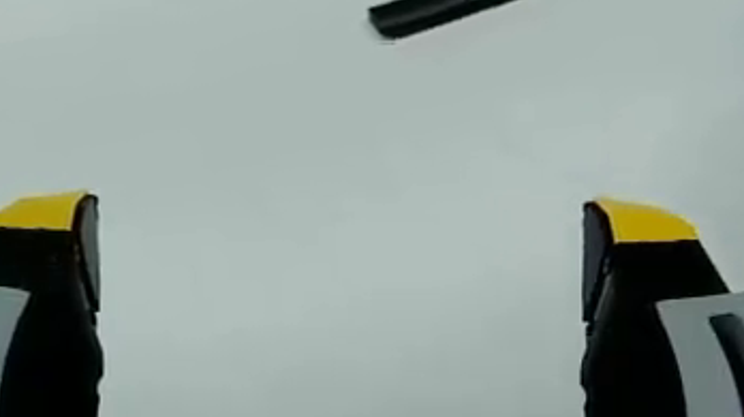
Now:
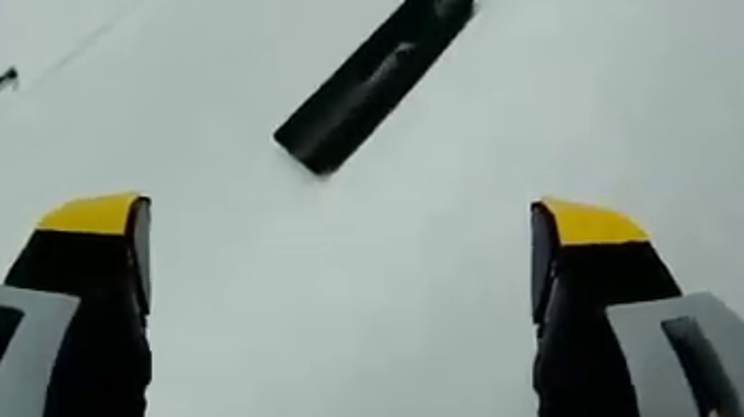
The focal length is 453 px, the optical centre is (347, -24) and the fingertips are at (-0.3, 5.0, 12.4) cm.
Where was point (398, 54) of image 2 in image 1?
out of view
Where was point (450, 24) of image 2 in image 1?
out of view
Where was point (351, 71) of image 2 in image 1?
out of view
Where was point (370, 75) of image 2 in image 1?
[447, 1]
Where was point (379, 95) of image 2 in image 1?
[446, 11]
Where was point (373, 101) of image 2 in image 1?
[441, 12]
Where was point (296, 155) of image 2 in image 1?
[378, 24]
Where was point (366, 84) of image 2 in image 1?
[443, 4]
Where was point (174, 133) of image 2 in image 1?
out of view
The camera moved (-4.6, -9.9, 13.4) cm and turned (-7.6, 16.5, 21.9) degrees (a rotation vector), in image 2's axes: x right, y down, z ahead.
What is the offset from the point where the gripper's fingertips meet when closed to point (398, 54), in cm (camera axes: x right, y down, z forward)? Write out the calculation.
Match in image 1: out of view, so can't triangulate
Depth ≈ 26.5 cm
Right of the camera = (x − centre x) × depth ÷ focal length = (398 − 347) × 26.5 ÷ 453 = 3.0 cm
Down from the camera = (y − centre y) × depth ÷ focal length = (54 − (-24)) × 26.5 ÷ 453 = 4.6 cm
From the fingertips = (right, down, depth) − fingertips = (3.0, 4.6, 26.5) − (-0.3, 5.0, 12.4) = (3.3, -0.4, 14.1) cm
Between the fingers? no
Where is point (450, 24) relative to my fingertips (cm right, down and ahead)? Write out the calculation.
Match in image 1: out of view, so can't triangulate
Depth ≈ 27.7 cm
Right of the camera = (x − centre x) × depth ÷ focal length = (450 − 347) × 27.7 ÷ 453 = 6.3 cm
Down from the camera = (y − centre y) × depth ÷ focal length = (24 − (-24)) × 27.7 ÷ 453 = 2.9 cm
From the fingertips = (right, down, depth) − fingertips = (6.3, 2.9, 27.7) − (-0.3, 5.0, 12.4) = (6.6, -2.1, 15.3) cm
Between the fingers? no
